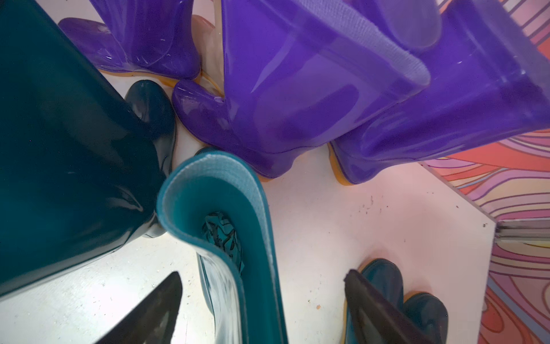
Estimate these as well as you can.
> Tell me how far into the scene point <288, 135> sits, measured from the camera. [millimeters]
244 millimeters.
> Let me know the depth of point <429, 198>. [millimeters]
447 millimeters.
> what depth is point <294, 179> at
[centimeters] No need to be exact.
39 centimeters.
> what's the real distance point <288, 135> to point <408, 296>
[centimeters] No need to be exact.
39 centimeters.
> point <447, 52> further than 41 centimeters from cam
No.
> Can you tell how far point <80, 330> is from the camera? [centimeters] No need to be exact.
27 centimeters.
